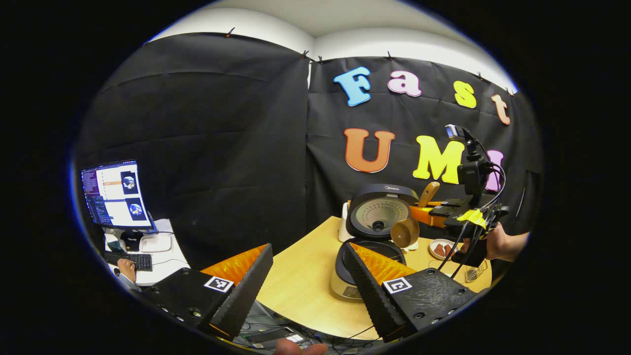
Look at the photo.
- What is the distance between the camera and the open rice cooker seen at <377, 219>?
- about 444 millimetres
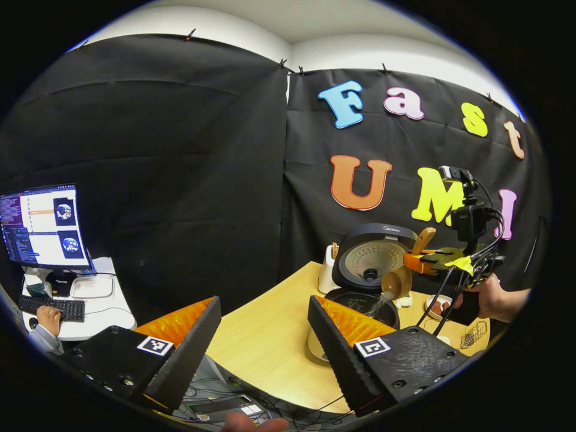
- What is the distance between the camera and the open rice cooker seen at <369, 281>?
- about 455 millimetres
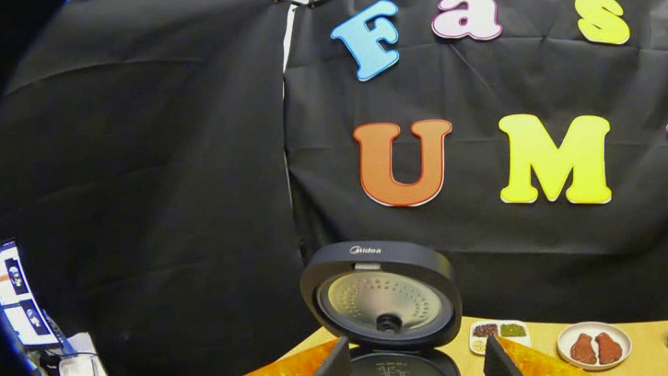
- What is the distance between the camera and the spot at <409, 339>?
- about 372 millimetres
